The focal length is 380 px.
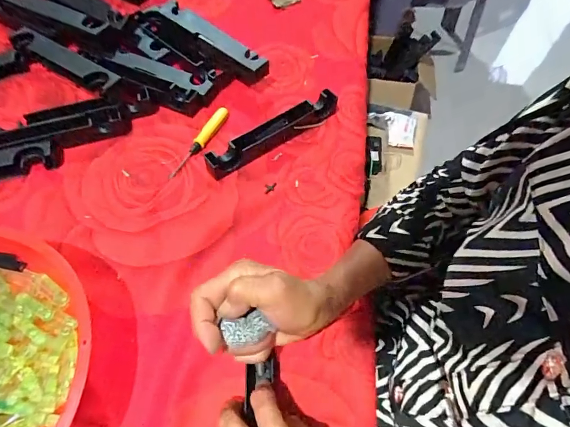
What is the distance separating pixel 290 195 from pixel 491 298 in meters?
0.263

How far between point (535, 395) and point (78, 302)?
1.027 ft

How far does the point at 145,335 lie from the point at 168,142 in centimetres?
25.3

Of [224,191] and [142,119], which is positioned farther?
[142,119]

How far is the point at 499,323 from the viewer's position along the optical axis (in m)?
0.224

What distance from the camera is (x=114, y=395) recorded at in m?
0.336

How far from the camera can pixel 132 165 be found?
0.476 metres

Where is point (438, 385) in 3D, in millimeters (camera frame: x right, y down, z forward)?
(116, 130, 288)

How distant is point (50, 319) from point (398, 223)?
325mm

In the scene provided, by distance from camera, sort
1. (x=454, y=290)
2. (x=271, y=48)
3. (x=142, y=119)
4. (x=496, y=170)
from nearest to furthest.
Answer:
(x=454, y=290) < (x=496, y=170) < (x=142, y=119) < (x=271, y=48)

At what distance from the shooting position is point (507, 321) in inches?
8.65

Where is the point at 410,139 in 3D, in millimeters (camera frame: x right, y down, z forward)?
(307, -181, 931)

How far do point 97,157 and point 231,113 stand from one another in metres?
0.181

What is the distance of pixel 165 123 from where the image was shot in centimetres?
51.9

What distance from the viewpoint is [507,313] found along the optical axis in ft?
0.723

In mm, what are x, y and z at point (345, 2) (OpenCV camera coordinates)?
(110, -381, 685)

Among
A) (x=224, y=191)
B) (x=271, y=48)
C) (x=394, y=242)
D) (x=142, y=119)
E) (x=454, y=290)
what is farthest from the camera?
(x=271, y=48)

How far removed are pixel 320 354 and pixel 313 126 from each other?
0.978ft

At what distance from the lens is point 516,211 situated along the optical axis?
0.805 feet

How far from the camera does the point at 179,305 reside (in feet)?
1.225

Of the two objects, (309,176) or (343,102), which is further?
(343,102)

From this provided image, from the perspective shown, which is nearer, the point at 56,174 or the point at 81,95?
the point at 56,174

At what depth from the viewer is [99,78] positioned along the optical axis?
49.2 centimetres
